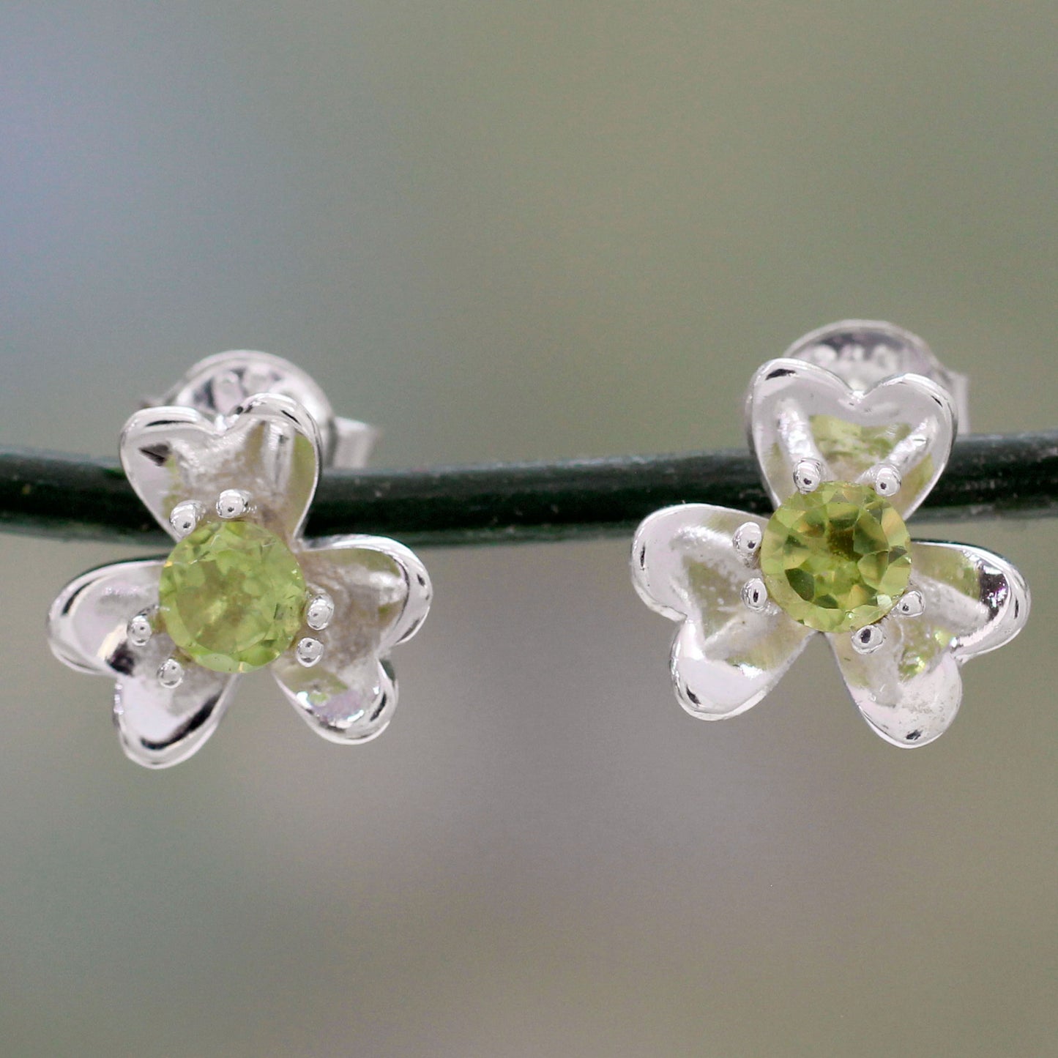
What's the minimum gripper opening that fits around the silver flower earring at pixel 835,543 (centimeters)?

1.0cm

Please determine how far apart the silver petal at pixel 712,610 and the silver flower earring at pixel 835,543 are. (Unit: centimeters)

0.4cm

